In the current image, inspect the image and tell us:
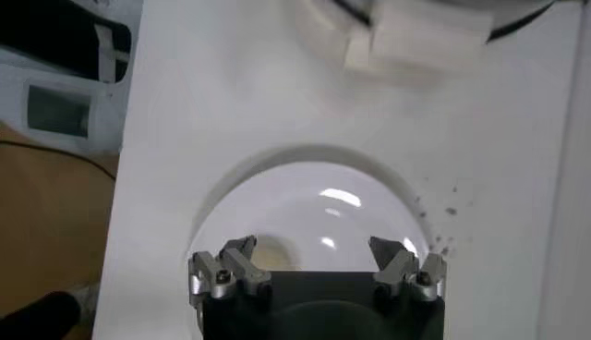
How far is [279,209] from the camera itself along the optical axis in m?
0.39

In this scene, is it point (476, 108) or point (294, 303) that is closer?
point (294, 303)

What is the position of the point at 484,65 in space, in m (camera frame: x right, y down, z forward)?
(0.256, -0.147, 0.414)

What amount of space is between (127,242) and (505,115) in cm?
53.3

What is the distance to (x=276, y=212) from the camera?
0.39 meters

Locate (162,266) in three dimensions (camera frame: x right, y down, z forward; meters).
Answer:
(-0.174, 0.121, 0.384)

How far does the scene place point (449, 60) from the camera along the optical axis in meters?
0.21

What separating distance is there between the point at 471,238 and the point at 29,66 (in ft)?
3.76

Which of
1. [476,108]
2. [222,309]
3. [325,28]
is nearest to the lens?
[222,309]

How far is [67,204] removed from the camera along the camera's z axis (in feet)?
3.32

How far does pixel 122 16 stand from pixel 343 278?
1.00 meters

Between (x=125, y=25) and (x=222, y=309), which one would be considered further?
(x=125, y=25)

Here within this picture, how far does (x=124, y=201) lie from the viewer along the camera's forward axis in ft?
1.25

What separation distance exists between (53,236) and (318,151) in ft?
3.54

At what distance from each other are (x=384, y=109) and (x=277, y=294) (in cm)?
32.0

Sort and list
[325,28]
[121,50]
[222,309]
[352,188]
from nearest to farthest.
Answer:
[222,309], [325,28], [352,188], [121,50]

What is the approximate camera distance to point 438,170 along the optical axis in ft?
1.35

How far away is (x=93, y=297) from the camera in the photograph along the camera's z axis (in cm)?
100.4

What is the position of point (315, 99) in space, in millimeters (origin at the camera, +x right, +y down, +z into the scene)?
(22, -95, 397)

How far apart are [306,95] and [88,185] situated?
96.1cm

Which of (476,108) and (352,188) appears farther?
(476,108)

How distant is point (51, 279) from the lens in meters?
1.01

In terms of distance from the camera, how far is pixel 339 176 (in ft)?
1.23
